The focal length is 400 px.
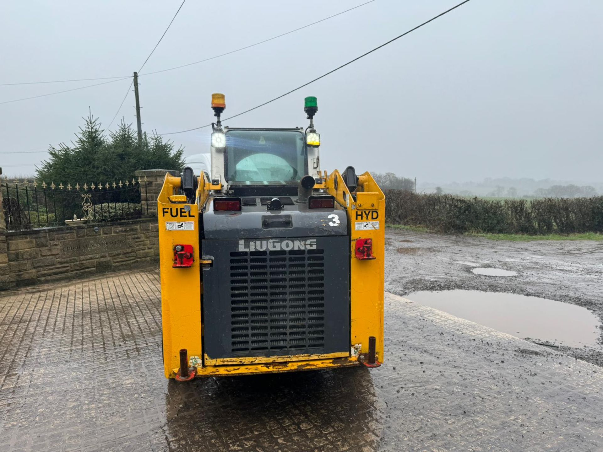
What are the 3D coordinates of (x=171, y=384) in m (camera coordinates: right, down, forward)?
(-1.37, 1.67, 4.22)

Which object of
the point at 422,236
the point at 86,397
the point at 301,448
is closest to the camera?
the point at 301,448

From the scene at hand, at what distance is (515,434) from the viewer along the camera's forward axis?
3.33 m

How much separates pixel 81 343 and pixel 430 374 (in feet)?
14.8

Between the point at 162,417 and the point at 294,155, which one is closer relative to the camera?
the point at 162,417

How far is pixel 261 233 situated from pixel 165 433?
187 cm

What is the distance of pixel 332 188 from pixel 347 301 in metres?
1.43

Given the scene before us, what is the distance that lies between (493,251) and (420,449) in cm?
1083

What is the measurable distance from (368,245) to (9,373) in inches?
169

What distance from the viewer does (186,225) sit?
343 cm

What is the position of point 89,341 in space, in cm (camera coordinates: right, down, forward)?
(-291, 158, 549)

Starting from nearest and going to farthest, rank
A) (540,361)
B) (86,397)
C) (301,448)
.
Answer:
(301,448) < (86,397) < (540,361)

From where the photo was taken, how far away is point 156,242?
1070 cm

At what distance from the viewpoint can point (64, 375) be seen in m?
4.46

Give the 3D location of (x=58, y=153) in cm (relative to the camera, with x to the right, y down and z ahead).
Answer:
(-699, -210, 1154)

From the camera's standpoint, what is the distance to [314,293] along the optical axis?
3.67 metres

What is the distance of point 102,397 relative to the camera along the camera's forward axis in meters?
3.96

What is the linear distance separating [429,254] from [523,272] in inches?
118

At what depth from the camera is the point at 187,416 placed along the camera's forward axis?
3.62 m

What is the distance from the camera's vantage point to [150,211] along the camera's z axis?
10562 mm

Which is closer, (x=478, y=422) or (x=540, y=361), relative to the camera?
(x=478, y=422)

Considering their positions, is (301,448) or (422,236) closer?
(301,448)

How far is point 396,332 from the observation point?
5668mm
